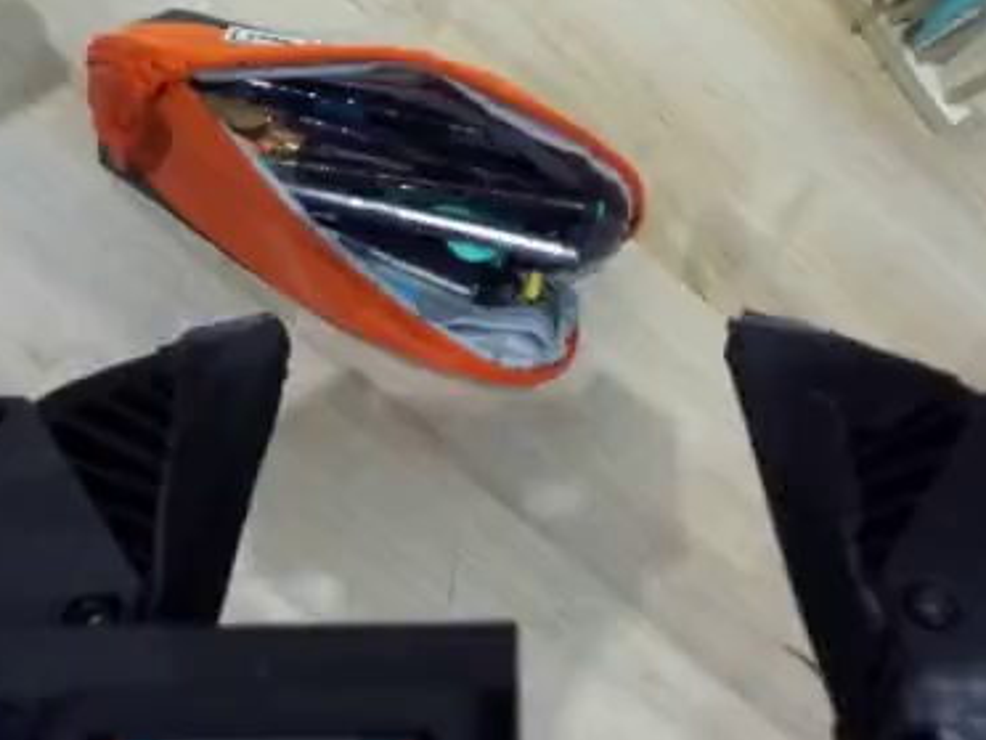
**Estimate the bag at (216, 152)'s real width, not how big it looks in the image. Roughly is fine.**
11 cm

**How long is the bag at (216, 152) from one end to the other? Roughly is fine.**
21 cm

